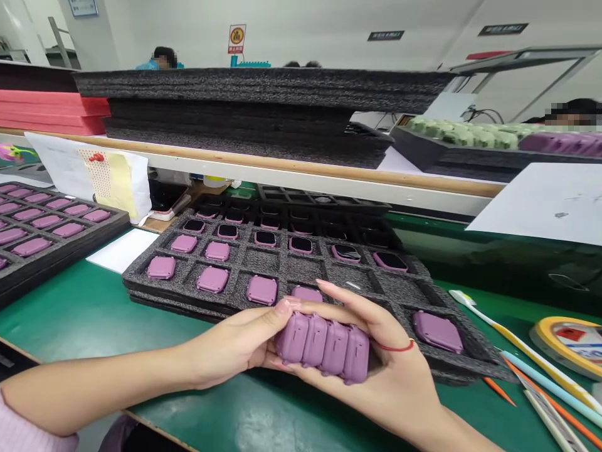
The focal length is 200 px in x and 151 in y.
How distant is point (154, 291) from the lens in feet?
0.71

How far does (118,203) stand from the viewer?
0.32 m

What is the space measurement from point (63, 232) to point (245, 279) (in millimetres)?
350

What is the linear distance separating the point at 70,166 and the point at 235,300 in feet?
1.59

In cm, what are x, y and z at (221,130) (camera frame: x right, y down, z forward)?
(-10.5, -17.9, 26.9)

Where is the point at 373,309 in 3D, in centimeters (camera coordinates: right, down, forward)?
(4.6, 8.0, 17.9)

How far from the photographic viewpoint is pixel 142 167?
0.28 m

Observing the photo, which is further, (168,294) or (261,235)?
(261,235)

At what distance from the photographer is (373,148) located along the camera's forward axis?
11.61 inches

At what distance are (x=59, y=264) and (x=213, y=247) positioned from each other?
0.27 metres

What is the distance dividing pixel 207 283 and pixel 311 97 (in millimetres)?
306

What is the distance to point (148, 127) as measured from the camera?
10.03 inches

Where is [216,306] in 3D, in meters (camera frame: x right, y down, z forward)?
(-0.100, 0.138, 0.236)

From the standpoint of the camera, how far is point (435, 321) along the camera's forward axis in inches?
13.05

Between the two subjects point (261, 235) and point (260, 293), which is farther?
point (261, 235)

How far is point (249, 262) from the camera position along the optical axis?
1.064ft

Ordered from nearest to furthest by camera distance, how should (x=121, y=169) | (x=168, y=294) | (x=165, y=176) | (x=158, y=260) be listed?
(x=168, y=294), (x=158, y=260), (x=121, y=169), (x=165, y=176)

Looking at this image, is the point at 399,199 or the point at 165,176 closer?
the point at 399,199

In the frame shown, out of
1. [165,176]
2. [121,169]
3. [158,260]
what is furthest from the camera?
[165,176]

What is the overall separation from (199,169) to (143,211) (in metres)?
0.19

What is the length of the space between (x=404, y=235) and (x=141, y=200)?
0.94 m

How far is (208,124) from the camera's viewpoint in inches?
10.37

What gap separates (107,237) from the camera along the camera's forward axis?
0.30 metres
